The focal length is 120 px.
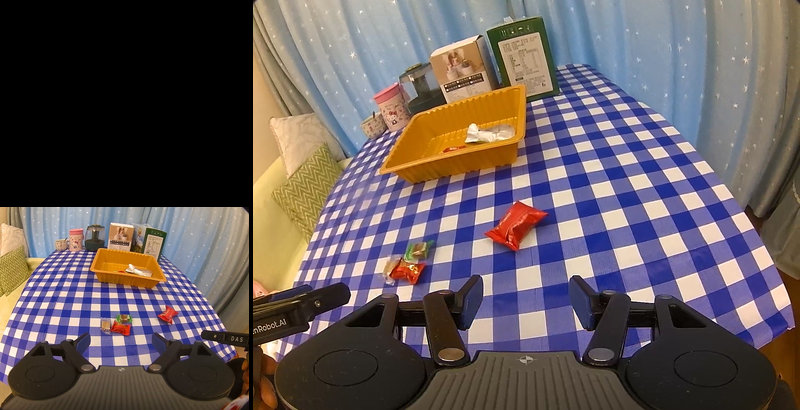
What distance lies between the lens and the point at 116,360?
0.757 feet

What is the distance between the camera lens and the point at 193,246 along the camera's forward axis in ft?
2.472

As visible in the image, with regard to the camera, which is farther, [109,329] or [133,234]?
[133,234]

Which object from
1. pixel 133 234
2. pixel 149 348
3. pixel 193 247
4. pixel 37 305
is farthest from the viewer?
pixel 193 247

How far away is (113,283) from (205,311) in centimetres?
39.8

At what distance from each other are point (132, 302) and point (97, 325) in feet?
0.462

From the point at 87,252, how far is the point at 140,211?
488 millimetres

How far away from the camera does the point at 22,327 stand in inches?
9.03

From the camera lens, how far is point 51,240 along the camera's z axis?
33.14 inches

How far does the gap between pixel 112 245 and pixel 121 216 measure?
0.380m

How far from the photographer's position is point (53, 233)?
0.783 metres

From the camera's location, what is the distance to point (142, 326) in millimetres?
309

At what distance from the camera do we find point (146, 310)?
0.353 metres

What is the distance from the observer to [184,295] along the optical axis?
0.450 meters

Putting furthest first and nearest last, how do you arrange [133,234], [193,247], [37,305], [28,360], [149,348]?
[193,247] > [133,234] > [37,305] > [149,348] > [28,360]

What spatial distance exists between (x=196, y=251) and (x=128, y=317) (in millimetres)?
947

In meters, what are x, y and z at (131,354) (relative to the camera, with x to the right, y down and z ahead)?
(0.024, 0.110, 0.247)

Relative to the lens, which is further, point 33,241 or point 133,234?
point 33,241

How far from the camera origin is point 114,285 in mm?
418

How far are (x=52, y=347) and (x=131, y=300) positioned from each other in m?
0.310

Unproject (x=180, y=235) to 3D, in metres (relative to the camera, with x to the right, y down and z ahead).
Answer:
(0.474, -0.567, 0.727)

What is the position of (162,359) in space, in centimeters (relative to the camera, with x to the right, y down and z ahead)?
(2.7, 3.5, 6.7)

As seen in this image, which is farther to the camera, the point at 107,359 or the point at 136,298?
the point at 136,298
